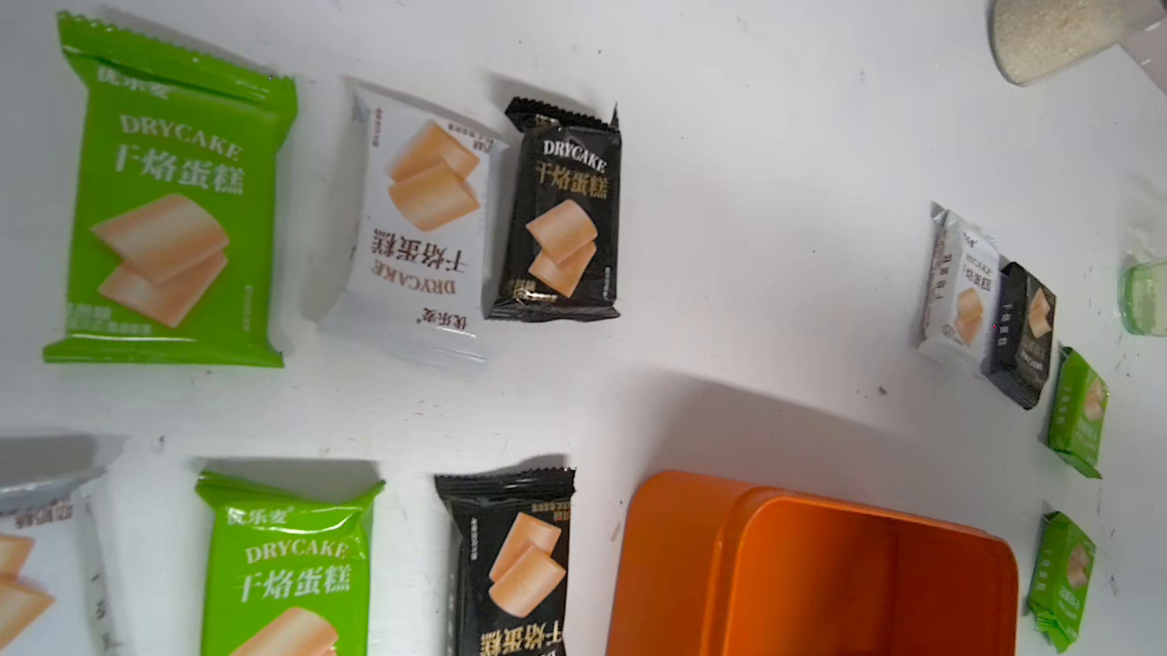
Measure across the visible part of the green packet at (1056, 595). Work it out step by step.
Real span ≈ 7.9 cm
Edges: (1048, 640), (1072, 520)
Span in pixels = √((1072 - 1048)² + (640 - 520)²) = 122 px
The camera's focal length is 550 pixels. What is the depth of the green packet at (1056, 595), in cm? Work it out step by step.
Depth = focal length · real span / span in pixels = 550 · 7.9 / 122 = 35.6 cm
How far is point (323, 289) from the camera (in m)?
0.177
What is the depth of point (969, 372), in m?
0.348
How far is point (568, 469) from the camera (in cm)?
20.8
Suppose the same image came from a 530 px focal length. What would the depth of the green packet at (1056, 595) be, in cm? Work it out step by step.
Depth = focal length · real span / span in pixels = 530 · 7.9 / 122 = 34.3 cm
